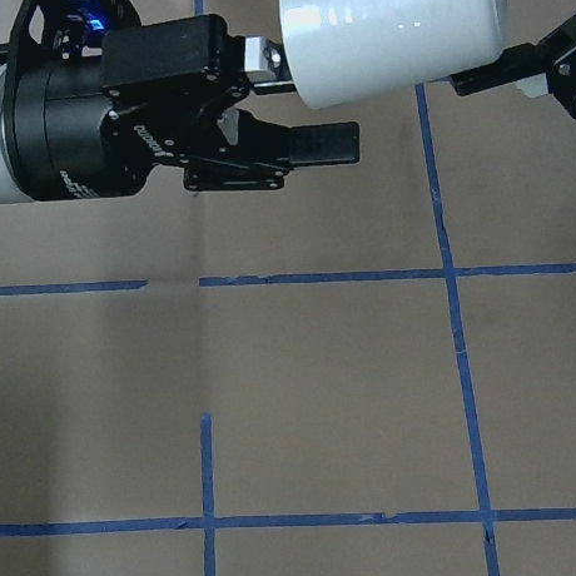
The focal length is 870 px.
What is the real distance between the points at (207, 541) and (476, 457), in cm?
25.7
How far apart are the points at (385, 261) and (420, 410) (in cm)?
15.7
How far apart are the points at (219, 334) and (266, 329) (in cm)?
4.6
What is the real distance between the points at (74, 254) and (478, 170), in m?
0.432
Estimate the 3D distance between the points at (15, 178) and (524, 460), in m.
0.560
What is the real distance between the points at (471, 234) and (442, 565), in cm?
33.2
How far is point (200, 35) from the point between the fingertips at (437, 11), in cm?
10.2
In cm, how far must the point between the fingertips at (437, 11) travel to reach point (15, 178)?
22.5
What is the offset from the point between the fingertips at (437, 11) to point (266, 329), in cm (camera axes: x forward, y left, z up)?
48.5, 2.8, -15.5
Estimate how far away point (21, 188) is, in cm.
46.9
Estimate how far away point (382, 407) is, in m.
0.823
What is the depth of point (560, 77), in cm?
37.6
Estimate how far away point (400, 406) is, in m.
0.827
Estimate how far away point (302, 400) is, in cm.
83.0
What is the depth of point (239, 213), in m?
0.911
